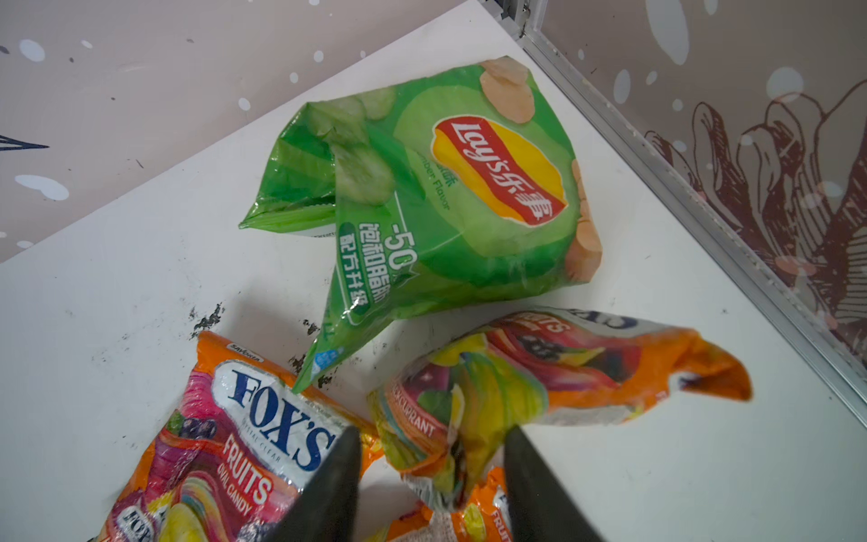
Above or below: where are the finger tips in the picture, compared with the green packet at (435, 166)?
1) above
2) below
2)
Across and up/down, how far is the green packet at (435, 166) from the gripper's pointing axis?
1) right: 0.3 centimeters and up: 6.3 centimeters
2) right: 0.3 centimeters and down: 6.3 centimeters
1)
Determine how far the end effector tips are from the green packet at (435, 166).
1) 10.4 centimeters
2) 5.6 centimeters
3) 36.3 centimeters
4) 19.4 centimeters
1)
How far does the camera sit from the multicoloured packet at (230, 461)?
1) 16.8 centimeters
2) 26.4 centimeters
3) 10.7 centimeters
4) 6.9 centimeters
1)
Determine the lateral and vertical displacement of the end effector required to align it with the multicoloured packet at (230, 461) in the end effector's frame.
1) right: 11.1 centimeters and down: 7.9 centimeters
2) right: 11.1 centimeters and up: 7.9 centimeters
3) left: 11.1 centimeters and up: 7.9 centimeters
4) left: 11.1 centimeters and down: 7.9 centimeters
4)
